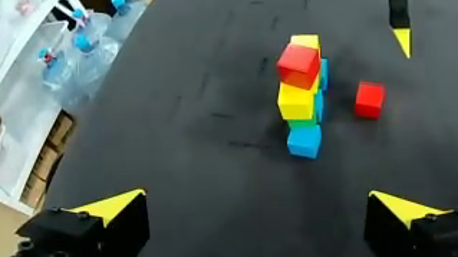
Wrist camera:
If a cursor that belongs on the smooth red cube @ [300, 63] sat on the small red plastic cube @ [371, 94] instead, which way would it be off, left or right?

right

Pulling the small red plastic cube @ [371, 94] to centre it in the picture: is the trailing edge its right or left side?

right

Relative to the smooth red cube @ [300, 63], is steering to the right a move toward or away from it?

toward

